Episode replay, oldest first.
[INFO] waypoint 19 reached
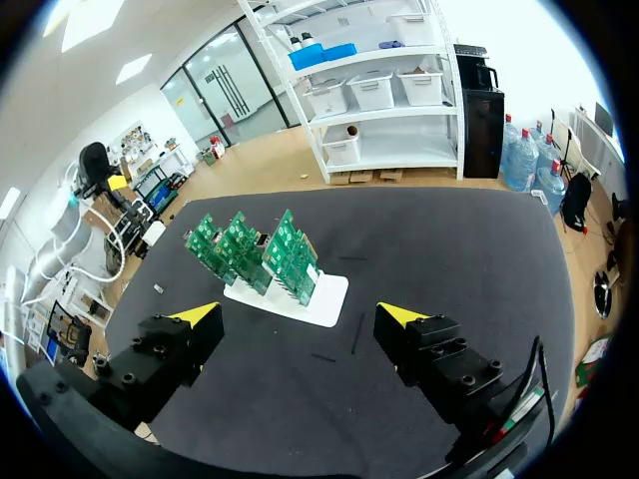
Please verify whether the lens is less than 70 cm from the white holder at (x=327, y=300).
Yes

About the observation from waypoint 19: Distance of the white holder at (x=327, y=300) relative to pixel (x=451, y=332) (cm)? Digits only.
23.5

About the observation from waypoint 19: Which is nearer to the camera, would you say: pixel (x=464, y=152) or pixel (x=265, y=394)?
pixel (x=265, y=394)

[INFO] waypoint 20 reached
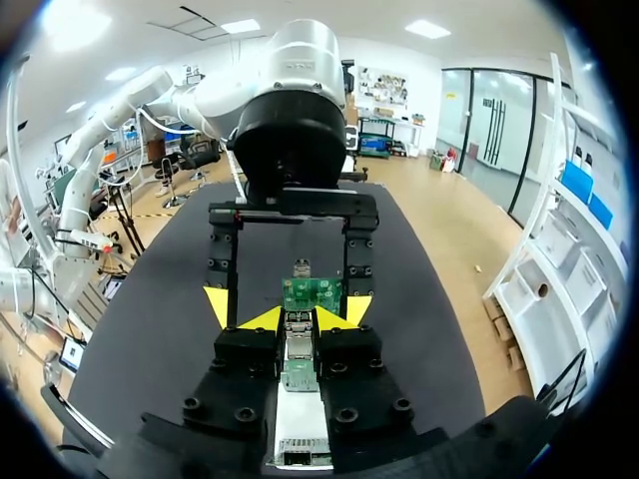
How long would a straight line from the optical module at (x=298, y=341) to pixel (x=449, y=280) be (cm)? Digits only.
155.0

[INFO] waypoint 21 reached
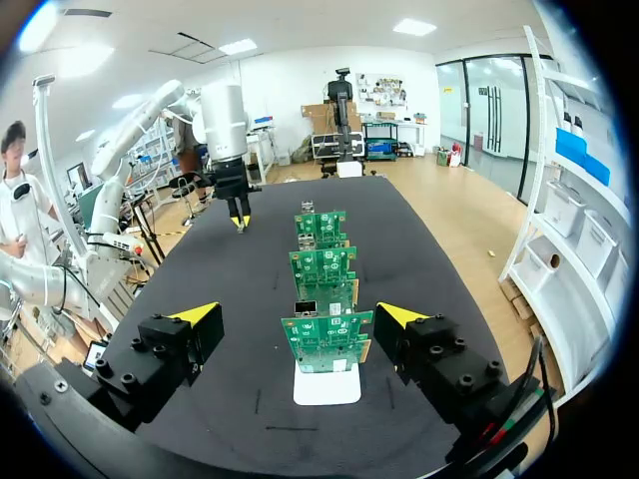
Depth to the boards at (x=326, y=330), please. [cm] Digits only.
14.2

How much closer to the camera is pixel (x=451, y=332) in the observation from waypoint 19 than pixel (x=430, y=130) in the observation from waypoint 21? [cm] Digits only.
350.0

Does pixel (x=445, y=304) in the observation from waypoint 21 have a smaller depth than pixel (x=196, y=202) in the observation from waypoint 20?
Yes

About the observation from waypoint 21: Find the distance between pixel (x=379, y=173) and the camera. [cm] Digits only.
297.3

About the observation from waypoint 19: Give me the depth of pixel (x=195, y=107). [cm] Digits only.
331.4

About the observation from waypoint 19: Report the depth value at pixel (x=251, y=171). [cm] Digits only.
258.6

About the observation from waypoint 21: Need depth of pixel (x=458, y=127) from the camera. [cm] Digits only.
300.9

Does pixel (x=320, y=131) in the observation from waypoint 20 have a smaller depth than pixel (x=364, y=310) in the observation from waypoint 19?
Yes

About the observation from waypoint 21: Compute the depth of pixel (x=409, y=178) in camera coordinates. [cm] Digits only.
270.4

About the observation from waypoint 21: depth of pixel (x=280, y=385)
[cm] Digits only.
21.2

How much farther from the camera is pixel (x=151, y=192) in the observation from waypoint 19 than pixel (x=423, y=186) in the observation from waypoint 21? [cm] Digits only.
63.4

